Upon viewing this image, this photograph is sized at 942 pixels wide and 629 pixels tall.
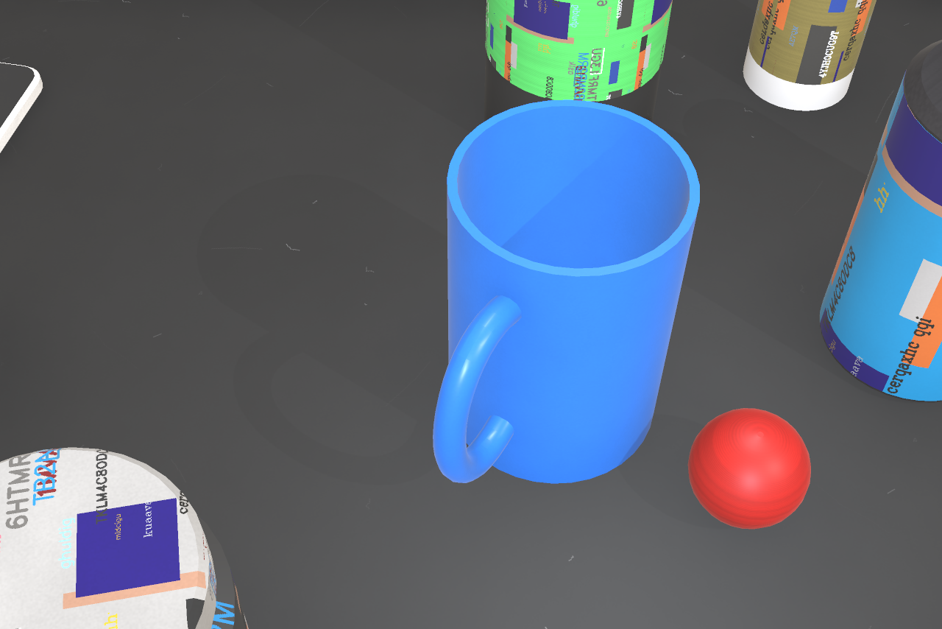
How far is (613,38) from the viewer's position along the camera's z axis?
464 millimetres

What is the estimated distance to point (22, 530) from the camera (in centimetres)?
27.3

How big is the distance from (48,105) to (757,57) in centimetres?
32.2

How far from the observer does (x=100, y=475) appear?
0.927ft

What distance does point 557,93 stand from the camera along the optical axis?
48.4cm

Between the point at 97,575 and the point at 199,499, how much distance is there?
14.6cm

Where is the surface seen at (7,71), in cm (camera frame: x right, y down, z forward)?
(-21.1, -11.1, 54.5)

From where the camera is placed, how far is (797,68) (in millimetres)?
528

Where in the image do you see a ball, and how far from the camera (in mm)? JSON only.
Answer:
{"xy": [749, 468], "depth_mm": 379}

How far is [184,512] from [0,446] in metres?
0.18

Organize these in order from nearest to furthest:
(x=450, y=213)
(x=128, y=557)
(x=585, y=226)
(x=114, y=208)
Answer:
1. (x=128, y=557)
2. (x=450, y=213)
3. (x=585, y=226)
4. (x=114, y=208)

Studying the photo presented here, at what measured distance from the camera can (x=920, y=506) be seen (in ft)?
1.35

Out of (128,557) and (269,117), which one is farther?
(269,117)

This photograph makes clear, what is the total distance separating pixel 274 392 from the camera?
441 millimetres

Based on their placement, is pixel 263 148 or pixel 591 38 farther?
pixel 263 148

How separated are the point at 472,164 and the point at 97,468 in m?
0.15

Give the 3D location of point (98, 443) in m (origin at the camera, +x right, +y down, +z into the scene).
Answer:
(-0.132, 0.046, 0.426)

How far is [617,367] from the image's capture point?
0.37m
